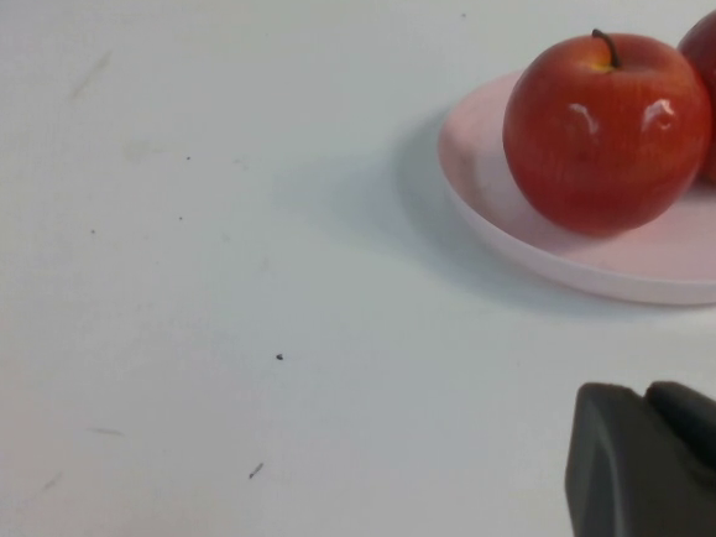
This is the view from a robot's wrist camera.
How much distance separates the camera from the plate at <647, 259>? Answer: 32.1 cm from the camera.
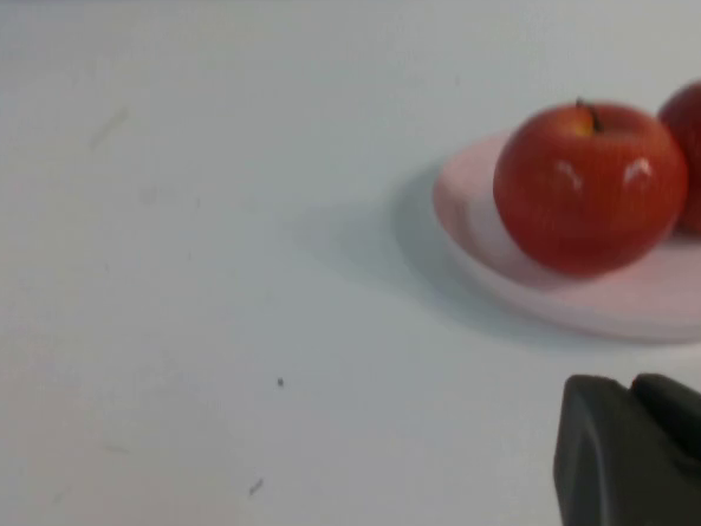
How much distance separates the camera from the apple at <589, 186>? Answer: 29.2 cm from the camera.
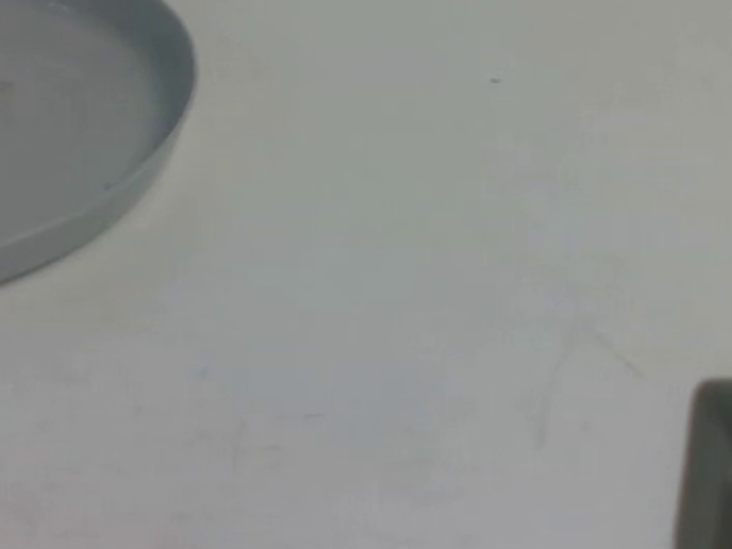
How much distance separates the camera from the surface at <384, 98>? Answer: 38.5 cm from the camera.
